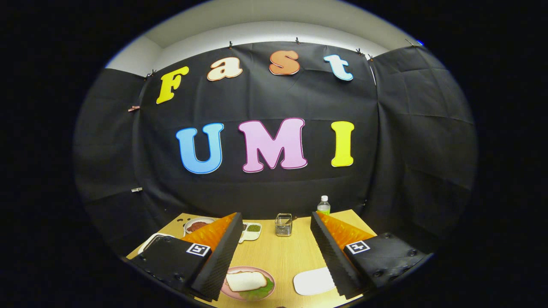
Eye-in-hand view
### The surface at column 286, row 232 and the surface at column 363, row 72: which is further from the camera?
The surface at column 363, row 72 is the farther one.

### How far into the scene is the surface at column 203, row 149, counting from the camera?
The depth is 74.4cm.

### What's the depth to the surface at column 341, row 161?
79.7cm from the camera.

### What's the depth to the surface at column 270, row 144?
Around 75.7cm.

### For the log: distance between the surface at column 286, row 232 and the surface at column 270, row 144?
Best guess: 52.1cm.

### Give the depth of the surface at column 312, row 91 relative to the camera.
I'd say 73.2cm.

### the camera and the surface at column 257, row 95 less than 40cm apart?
No.

